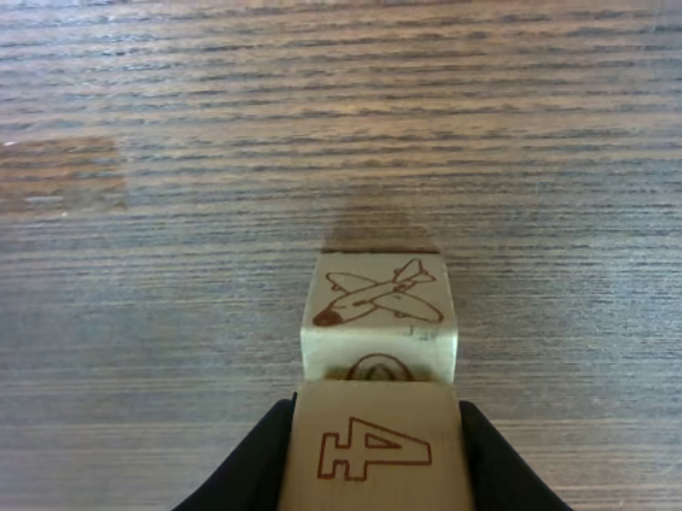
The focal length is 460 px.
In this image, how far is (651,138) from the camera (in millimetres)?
92

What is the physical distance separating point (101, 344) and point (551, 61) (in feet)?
0.44

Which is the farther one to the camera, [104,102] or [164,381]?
[164,381]

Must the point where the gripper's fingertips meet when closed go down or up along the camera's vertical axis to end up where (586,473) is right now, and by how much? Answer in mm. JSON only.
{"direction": "down", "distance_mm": 40}

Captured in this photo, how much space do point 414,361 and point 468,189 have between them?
0.132 ft

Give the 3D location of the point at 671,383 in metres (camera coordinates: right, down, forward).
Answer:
(0.096, 0.038, 0.126)

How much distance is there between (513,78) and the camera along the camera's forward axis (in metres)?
0.09

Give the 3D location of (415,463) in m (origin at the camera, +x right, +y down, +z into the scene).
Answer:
(0.012, 0.034, 0.073)

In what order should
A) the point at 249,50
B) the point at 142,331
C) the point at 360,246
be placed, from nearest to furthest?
the point at 249,50 < the point at 360,246 < the point at 142,331

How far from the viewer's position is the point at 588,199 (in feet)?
0.33

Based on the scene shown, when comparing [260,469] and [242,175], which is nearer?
[260,469]

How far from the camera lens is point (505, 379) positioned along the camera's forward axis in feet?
0.43

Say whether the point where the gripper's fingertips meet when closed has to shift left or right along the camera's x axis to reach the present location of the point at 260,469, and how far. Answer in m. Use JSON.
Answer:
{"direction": "left", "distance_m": 0.019}

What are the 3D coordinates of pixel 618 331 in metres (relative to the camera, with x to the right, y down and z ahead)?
(0.075, 0.021, 0.118)

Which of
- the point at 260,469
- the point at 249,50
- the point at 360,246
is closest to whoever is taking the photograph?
the point at 260,469

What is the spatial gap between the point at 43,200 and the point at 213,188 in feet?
0.14

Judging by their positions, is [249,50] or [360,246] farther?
[360,246]

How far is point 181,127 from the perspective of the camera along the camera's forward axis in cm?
10.1

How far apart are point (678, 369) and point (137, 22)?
0.521 ft

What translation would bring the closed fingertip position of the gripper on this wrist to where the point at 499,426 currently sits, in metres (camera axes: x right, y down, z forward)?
(0.042, 0.019, 0.046)

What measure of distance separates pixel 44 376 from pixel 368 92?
5.04 inches

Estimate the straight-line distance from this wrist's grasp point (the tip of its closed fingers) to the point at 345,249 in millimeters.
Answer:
41

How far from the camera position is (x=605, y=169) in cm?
9.6

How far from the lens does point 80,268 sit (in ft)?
0.40

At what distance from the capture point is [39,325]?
5.28 inches

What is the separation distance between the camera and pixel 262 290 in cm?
12.1

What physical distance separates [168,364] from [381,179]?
8.4cm
